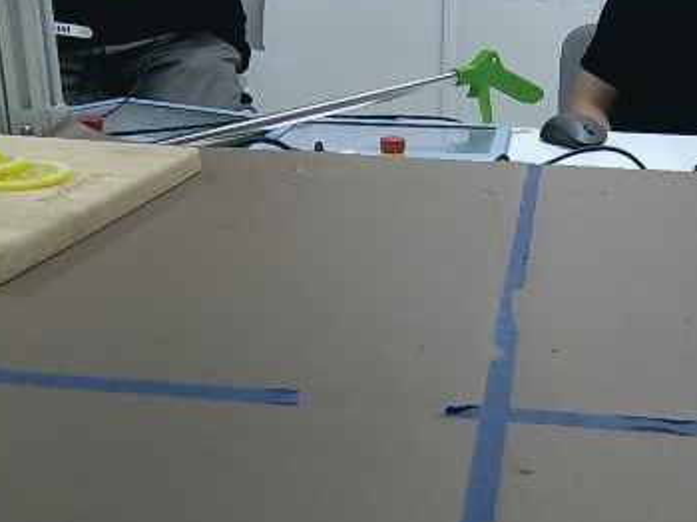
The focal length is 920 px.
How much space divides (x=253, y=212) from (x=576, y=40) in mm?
1351

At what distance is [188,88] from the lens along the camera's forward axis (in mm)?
1663

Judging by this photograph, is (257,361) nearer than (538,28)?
Yes

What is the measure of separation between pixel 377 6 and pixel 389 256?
2.18 m

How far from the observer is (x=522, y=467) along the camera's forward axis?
0.958 feet

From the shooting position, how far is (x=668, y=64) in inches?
60.83

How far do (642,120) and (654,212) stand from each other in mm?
1100

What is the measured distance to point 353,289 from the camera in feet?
1.46

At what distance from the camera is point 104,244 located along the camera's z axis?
0.51 metres

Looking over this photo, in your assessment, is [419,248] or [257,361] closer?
[257,361]

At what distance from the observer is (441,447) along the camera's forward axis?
0.999ft

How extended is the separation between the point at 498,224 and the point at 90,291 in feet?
0.77

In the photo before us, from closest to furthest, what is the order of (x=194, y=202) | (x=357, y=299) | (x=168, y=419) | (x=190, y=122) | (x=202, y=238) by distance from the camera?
(x=168, y=419) < (x=357, y=299) < (x=202, y=238) < (x=194, y=202) < (x=190, y=122)

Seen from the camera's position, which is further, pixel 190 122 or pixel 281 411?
pixel 190 122

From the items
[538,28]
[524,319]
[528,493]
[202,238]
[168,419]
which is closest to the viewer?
[528,493]

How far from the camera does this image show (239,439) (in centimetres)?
31.4

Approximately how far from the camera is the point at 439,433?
0.32 meters

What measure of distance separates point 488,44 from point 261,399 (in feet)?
7.60

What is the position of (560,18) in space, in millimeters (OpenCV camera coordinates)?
(572, -654, 2463)

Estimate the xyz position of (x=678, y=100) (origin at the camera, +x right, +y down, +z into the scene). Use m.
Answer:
(0.568, -0.278, 1.548)

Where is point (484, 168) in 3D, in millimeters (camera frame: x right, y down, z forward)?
(101, -69, 677)

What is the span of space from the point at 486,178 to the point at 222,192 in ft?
0.60

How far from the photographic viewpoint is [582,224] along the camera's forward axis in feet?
1.80
